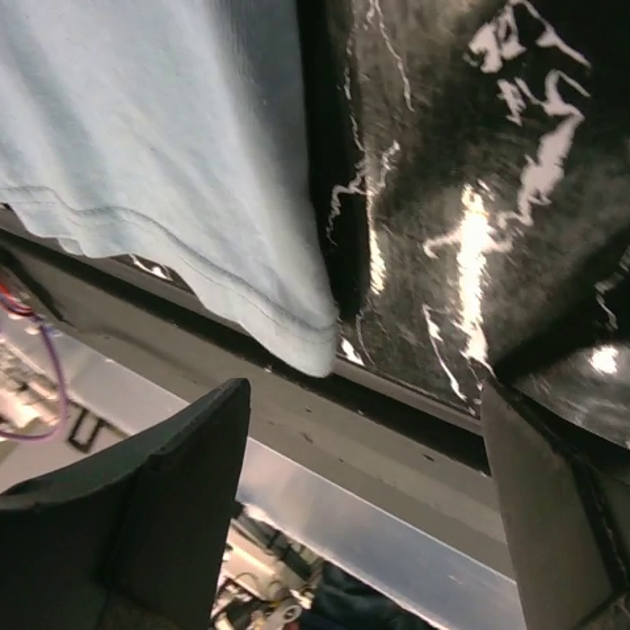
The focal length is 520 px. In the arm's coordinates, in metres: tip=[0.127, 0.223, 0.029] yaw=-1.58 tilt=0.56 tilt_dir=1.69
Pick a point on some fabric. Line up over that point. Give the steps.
Fabric: at (135, 125)
Spot straight below the gripper: (399, 336)
Error right in the picture: about -0.082 m
Error up in the picture: about 0.050 m
Picture right, in the arm's axes = (cos(yaw), sin(yaw)) = (cos(-1.58), sin(-1.58)) = (-0.009, -1.000)
Picture up, in the arm's axes = (-sin(yaw), cos(yaw)) = (1.000, -0.009)
Move = error right * picture right + error up * picture up = -0.082 * (-0.009, -1.000) + 0.050 * (1.000, -0.009) = (0.051, 0.082) m
New position = tip + move = (0.127, 0.223) + (0.051, 0.082) = (0.178, 0.305) m
Distance to move = sqrt(0.051^2 + 0.082^2) = 0.097 m
Lined up already (within 0.02 m)? 0.097 >= 0.02, so no
